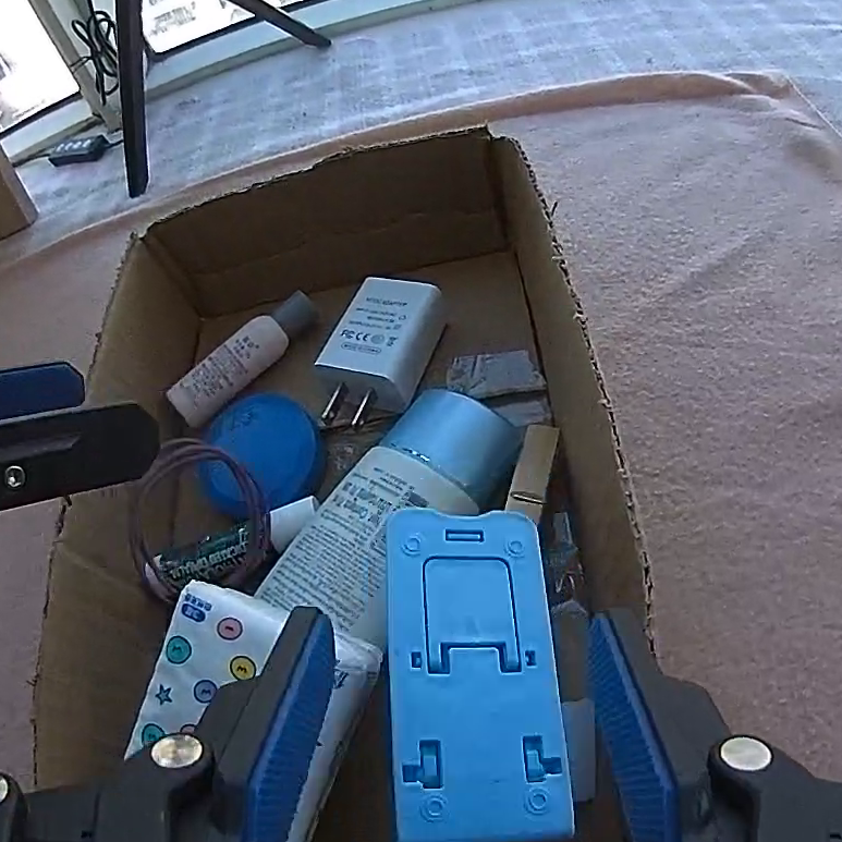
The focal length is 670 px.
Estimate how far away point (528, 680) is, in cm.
11.8
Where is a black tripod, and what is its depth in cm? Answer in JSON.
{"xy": [130, 23], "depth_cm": 33.4}
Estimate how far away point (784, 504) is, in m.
0.212
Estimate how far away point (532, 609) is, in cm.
12.6
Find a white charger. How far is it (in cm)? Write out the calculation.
Pixel: (380, 339)
Opposite edges: (331, 334), (422, 375)
Span in the image = √((422 - 331)² + (375 - 334)²) = 100 px
Actual span ≈ 3.8 cm
Depth = focal length × actual span / span in the image = 670 × 3.8 / 100 = 25.5 cm
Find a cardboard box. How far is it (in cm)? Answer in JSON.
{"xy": [566, 310], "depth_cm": 20.1}
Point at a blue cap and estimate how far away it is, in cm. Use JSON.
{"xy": [452, 443], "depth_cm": 21.3}
